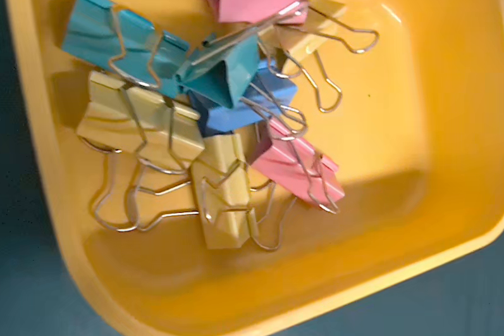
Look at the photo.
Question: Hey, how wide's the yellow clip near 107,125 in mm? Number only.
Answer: 26

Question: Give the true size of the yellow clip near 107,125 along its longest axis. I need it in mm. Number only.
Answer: 48

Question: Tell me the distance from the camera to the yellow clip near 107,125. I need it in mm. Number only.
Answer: 171

